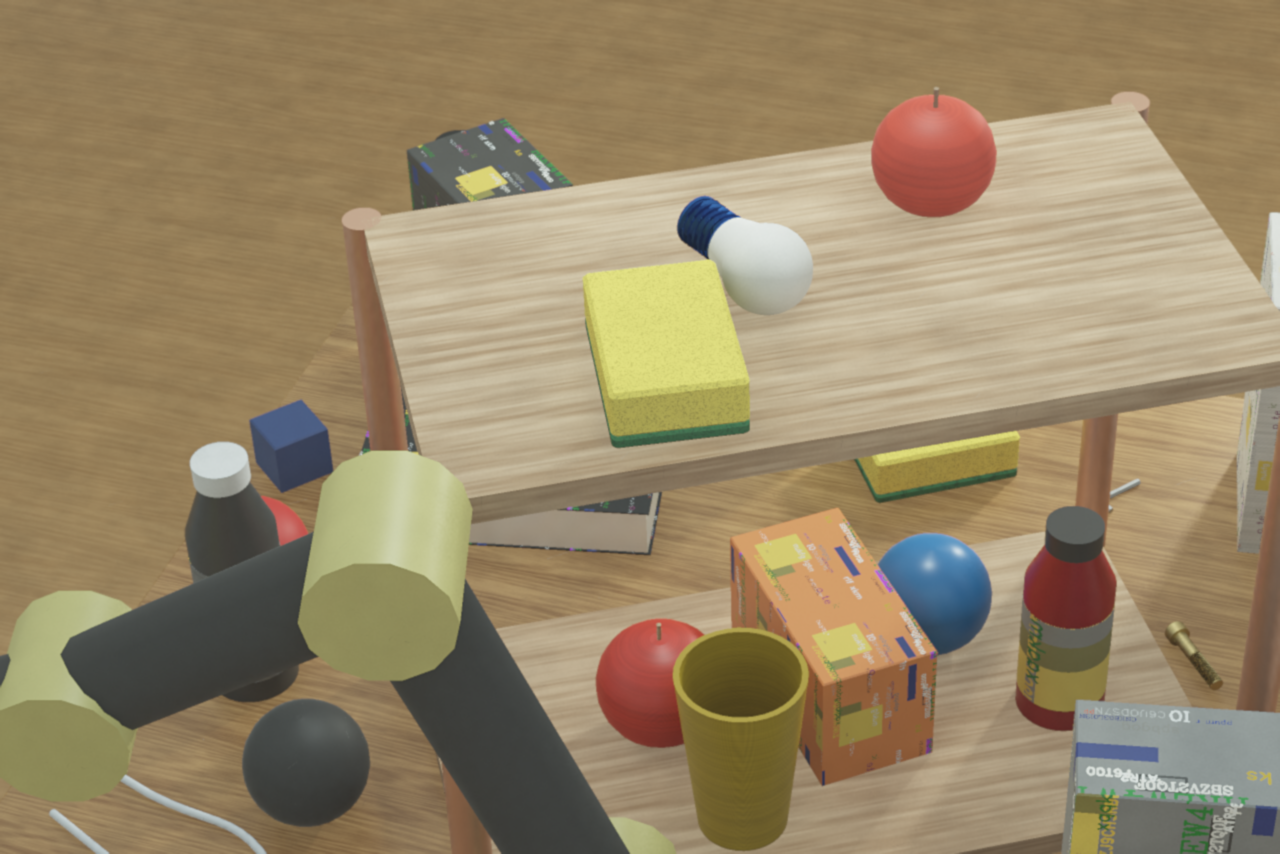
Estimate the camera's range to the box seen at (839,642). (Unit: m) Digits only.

1.36

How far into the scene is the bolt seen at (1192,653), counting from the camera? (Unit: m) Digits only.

1.46

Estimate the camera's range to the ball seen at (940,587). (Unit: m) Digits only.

1.42

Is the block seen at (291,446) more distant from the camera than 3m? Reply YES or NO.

NO

